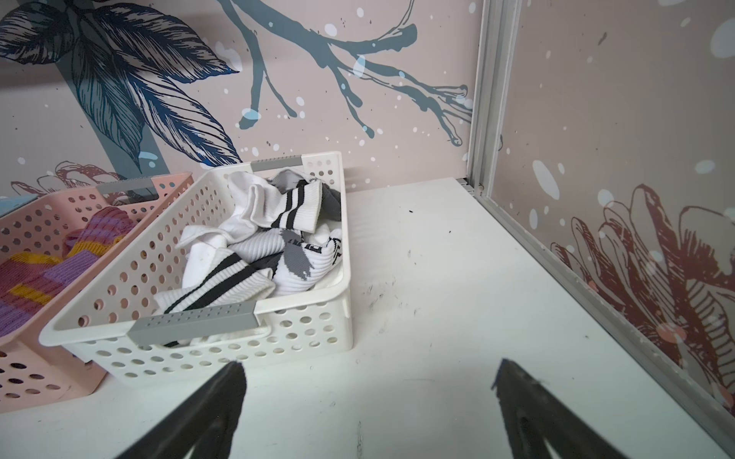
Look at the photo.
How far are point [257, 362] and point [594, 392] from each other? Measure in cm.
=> about 25.2cm
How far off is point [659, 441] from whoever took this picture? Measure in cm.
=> about 16.1cm
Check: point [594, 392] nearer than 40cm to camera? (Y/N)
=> Y
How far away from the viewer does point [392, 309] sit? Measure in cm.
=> about 26.0cm
